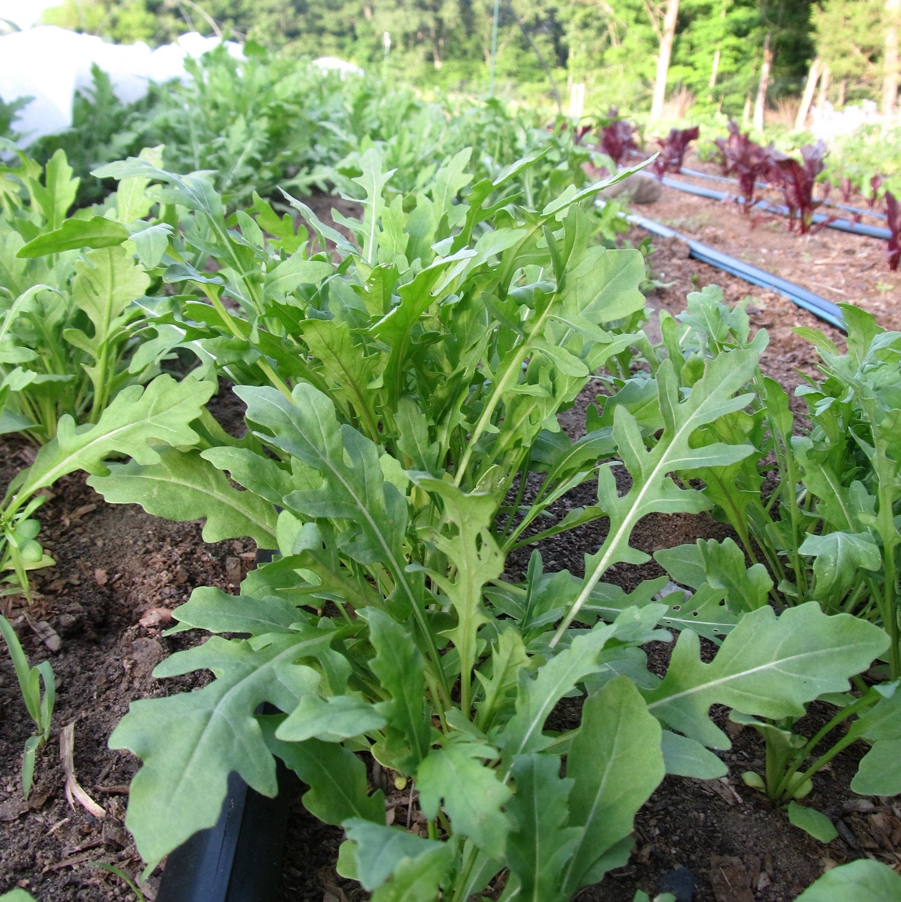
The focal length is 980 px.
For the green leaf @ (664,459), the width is 5.7 centimetres.
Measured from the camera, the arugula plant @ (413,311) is 46.8 centimetres away.
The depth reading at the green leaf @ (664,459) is 47.0 centimetres.
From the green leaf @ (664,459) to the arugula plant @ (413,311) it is 13.9 centimetres.
